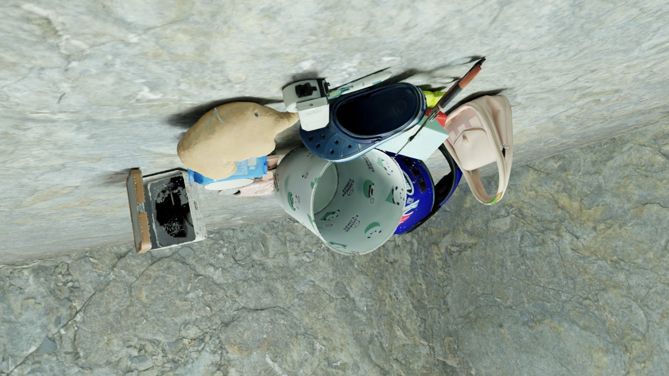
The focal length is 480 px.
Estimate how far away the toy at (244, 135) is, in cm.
79.4
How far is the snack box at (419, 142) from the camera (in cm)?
92.9
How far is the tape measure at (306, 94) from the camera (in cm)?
75.0
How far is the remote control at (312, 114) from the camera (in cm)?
76.2
